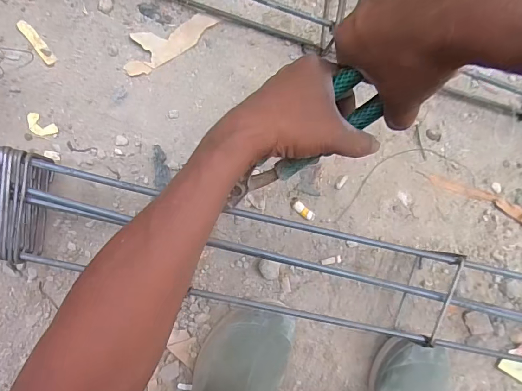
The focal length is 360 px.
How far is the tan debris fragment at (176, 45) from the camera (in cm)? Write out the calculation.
Edge pixels: (125, 72), (218, 21)
Actual size ≈ 13.5 cm
Apparent size = √((218 − 125)² + (72 − 21)²) = 106 px
Depth = focal length × actual size ÷ apparent size = 360 × 13.5 ÷ 106 = 45.8 cm
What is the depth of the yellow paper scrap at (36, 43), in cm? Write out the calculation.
Edge pixels: (19, 20), (54, 64)
Actual size ≈ 7.0 cm
Apparent size = √((54 − 19)² + (64 − 20)²) = 56 px
Depth = focal length × actual size ÷ apparent size = 360 × 7.0 ÷ 56 = 45.0 cm
